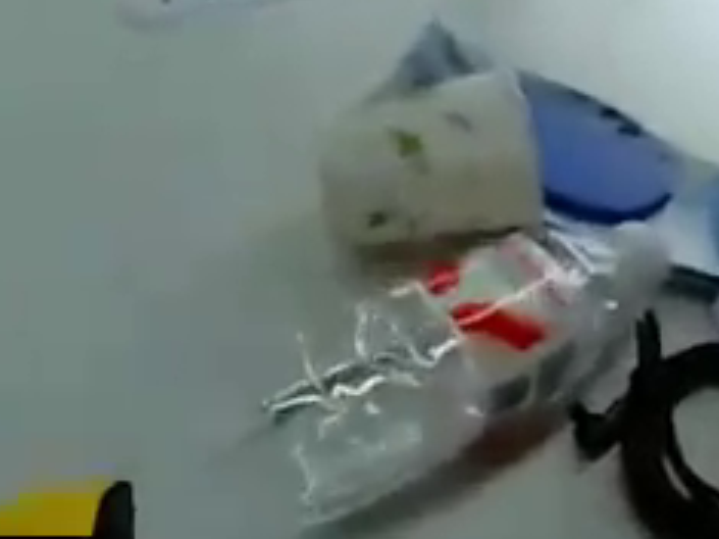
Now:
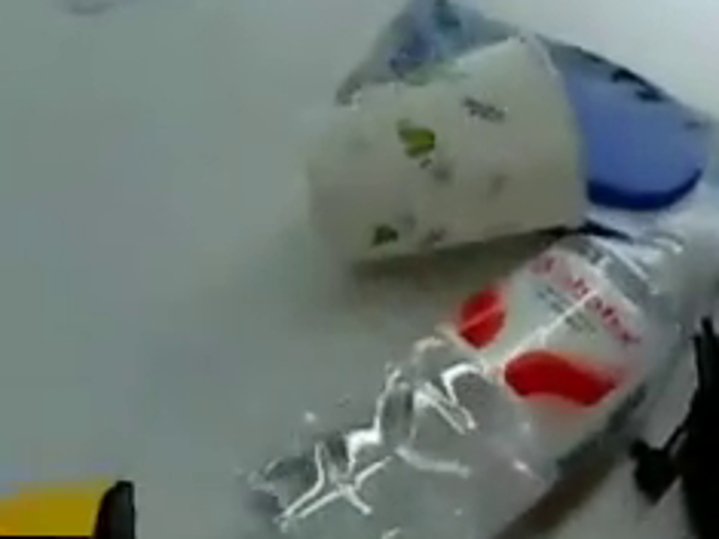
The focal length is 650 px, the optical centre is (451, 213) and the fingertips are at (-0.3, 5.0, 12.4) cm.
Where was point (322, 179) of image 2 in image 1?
[330, 172]
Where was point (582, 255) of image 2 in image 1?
[533, 240]
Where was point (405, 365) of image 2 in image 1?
[380, 319]
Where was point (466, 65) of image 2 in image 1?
[451, 88]
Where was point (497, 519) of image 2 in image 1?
[442, 439]
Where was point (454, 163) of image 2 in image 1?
[433, 162]
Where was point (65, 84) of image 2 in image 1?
[119, 91]
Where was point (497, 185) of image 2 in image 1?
[467, 182]
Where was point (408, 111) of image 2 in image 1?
[401, 121]
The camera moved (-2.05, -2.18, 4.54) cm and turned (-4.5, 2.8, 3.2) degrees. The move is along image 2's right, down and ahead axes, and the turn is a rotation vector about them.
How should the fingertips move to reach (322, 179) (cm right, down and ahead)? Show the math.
Match in image 1: (330, 172)
Lens distortion: small
With the camera's turn undone = (330, 172) rotated by (4.5, -2.8, -3.2) degrees = (292, 128)
Disparity in y = 128 - 179 = -51 px
Pixels from centre = 128 - 213 = -85 px
Depth = (focal length * move down - pixels from centre * move ahead) / disparity = (650 * (-2.18) - (-85) * 4.54) / (-51) = (-1417 - (-385.9)) / (-51) = -1031.1 / (-51) = 20.2 cm
Right of the camera = (x - centre x) * depth / focal length = (322 - 451) * 20.2 / 650 = -4.0 cm
Down from the camera = (y - centre y) * depth / focal length = (179 - 213) * 20.2 / 650 = -1.1 cm
From the fingertips = (right, down, depth) - fingertips = (-4.0, -1.1, 20.2) - (-0.3, 5.0, 12.4) = (-3.7, -6.1, 7.8) cm
Between the fingers? no
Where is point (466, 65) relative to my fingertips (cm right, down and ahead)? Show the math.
Match in image 1: (451, 88)
Lens distortion: small
With the camera's turn undone = (451, 88) rotated by (4.5, -2.8, -3.2) degrees = (410, 35)
Disparity in x = 410 - 466 = -56 px
Pixels from centre = 410 - 451 = -41 px
Depth = (focal length * move right - pixels from centre * move ahead) / disparity = (650 * (-2.05) - (-41) * 4.54) / (-56) = (-1332.5 - (-186.14)) / (-56) = -1146.36 / (-56) = 20.5 cm
Right of the camera = (x - centre x) * depth / focal length = (466 - 451) * 20.5 / 650 = 0.5 cm
Down from the camera = (y - centre y) * depth / focal length = (65 - 213) * 20.5 / 650 = -4.7 cm
From the fingertips = (right, down, depth) - fingertips = (0.5, -4.7, 20.5) - (-0.3, 5.0, 12.4) = (0.8, -9.7, 8.1) cm
Between the fingers? no
